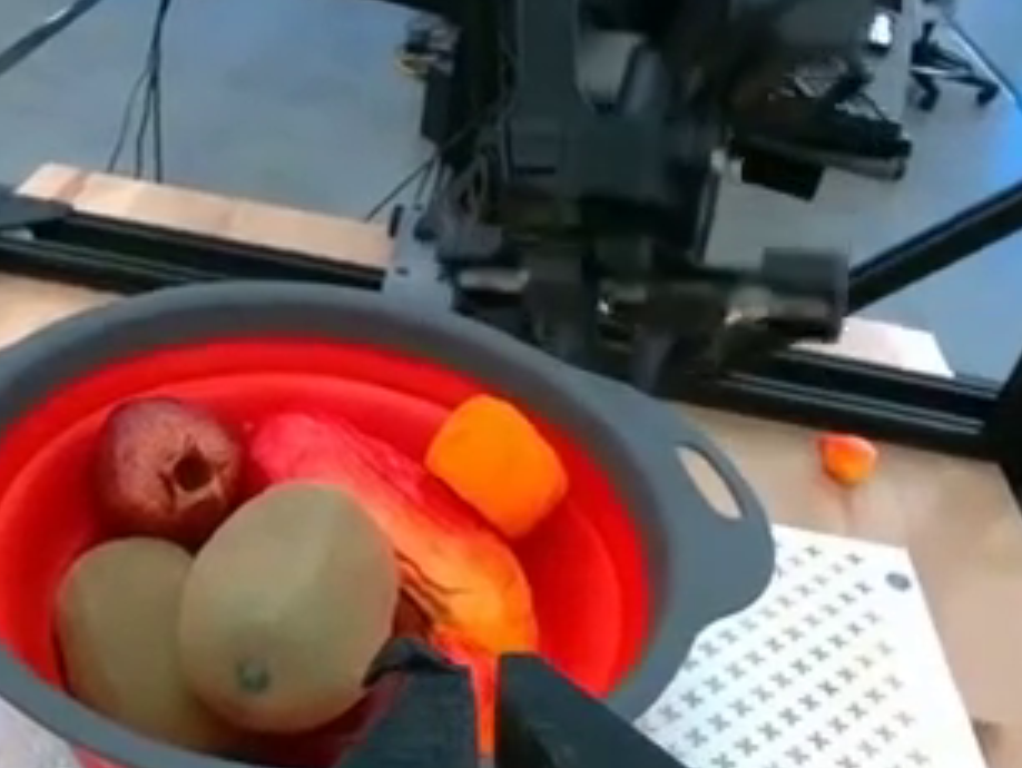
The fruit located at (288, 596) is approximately 5 cm in width.
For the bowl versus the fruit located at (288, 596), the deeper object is the bowl.
